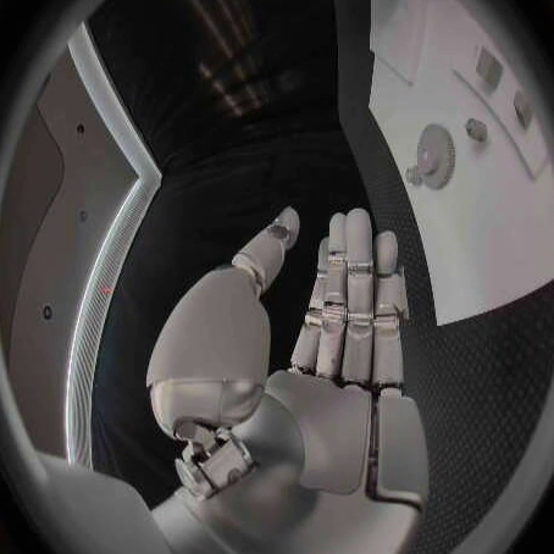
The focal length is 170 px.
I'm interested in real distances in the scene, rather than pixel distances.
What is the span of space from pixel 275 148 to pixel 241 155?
0.887 feet

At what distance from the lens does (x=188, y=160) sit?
1.321 meters

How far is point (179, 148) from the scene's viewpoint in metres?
1.283

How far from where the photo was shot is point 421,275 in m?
0.186

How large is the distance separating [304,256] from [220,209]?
61.1 centimetres

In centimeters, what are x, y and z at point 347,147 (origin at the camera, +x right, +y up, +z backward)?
(42.4, 64.0, -85.2)

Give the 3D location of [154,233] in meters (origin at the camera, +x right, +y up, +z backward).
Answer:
(-1.036, 0.292, -1.179)

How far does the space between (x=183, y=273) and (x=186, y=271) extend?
0.021m

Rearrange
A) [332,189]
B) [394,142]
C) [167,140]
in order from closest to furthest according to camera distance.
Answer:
[394,142]
[332,189]
[167,140]

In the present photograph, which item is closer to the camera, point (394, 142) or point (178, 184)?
point (394, 142)

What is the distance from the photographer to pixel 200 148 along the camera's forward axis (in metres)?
1.260

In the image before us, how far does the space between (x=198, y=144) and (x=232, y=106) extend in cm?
50.1

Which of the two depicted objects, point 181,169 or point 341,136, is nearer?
point 341,136

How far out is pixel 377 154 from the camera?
0.265 meters

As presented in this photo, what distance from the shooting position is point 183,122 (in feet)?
3.479

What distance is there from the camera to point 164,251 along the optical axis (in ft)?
3.454

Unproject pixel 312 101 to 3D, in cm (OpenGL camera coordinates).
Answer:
(23.5, 95.0, -87.9)

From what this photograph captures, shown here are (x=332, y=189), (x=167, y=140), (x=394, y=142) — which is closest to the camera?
(x=394, y=142)

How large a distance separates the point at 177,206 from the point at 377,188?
1375 mm

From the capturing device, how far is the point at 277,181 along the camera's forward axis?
36.12 inches

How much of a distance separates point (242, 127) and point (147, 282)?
1200 mm

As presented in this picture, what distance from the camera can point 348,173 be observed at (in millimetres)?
801

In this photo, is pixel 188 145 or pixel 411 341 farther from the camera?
pixel 188 145
